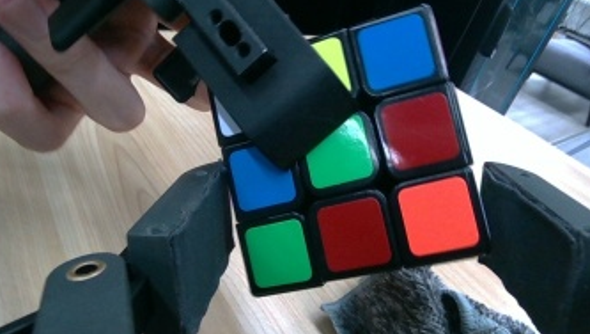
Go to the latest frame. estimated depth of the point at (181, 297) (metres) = 0.070
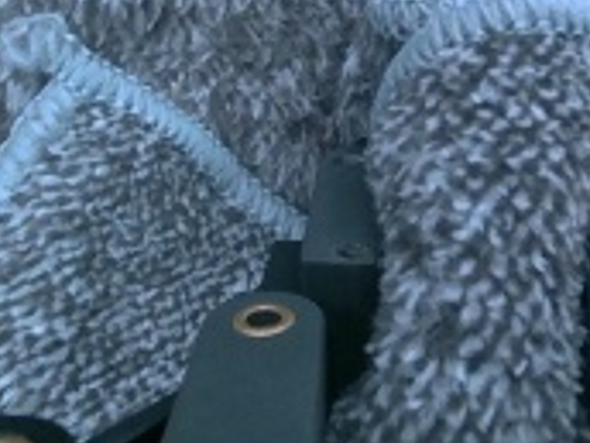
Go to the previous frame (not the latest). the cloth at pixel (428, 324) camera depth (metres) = 0.156
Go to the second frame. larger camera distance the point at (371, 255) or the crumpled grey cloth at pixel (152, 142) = crumpled grey cloth at pixel (152, 142)
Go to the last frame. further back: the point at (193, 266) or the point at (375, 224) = point at (193, 266)
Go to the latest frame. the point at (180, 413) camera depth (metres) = 0.064
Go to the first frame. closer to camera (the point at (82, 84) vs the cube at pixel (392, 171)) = cube at pixel (392, 171)
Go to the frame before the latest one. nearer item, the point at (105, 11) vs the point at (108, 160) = point at (105, 11)
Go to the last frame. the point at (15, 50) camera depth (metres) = 0.126
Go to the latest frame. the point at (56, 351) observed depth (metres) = 0.098
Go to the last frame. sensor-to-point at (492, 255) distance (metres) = 0.073
